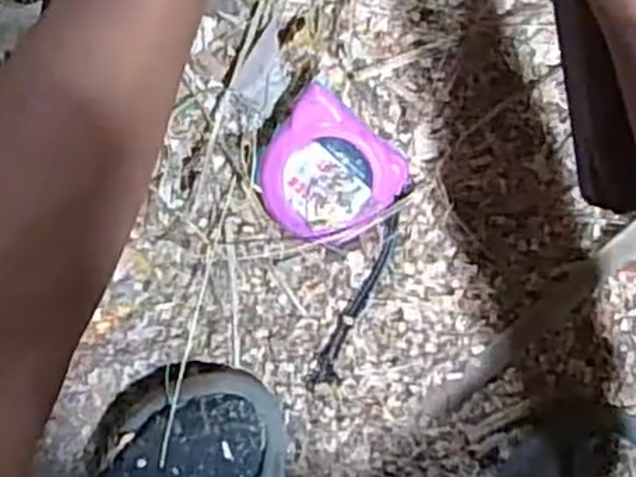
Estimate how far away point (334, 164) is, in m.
0.46
